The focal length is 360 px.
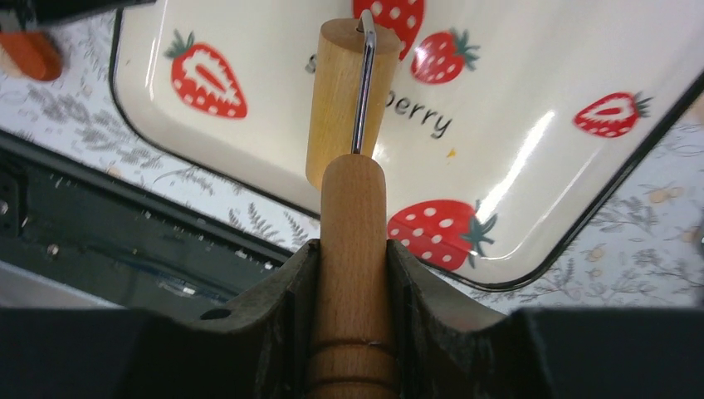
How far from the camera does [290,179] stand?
0.941 feet

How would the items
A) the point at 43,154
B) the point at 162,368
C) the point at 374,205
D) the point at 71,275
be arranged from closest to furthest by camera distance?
the point at 162,368 → the point at 374,205 → the point at 43,154 → the point at 71,275

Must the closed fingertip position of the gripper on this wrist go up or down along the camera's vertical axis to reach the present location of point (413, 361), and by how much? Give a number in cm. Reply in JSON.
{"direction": "down", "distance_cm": 2.2}

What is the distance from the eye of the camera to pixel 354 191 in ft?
0.473

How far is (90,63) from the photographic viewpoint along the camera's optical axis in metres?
0.261

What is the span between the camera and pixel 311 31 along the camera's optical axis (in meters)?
0.236

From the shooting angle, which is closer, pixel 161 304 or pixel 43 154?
pixel 43 154

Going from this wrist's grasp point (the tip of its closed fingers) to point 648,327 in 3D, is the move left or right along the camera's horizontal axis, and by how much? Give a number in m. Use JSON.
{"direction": "right", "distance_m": 0.028}

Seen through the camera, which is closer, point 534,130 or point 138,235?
point 534,130

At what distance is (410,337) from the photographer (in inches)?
3.74

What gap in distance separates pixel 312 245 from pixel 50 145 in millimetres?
289

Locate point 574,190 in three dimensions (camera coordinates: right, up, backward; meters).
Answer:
(0.166, 0.010, -0.269)

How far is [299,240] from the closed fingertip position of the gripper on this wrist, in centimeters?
16.9

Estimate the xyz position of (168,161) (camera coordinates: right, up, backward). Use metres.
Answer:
(-0.151, 0.034, -0.289)

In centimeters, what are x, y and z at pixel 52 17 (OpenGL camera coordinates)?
(-15.5, 9.5, -18.2)

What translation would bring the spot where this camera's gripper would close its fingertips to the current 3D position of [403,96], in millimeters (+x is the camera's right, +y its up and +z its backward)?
(34, 93, -100)

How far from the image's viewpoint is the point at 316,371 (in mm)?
104

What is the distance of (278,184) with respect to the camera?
0.950 feet

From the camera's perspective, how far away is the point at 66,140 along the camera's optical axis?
289 millimetres

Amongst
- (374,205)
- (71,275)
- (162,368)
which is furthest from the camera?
(71,275)

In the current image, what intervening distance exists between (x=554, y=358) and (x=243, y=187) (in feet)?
0.932

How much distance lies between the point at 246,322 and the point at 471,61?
0.748ft

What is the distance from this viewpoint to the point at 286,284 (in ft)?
0.316

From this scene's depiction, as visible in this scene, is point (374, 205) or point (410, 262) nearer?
point (410, 262)

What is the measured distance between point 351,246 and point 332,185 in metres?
0.033

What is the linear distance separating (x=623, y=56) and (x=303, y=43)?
0.207 metres
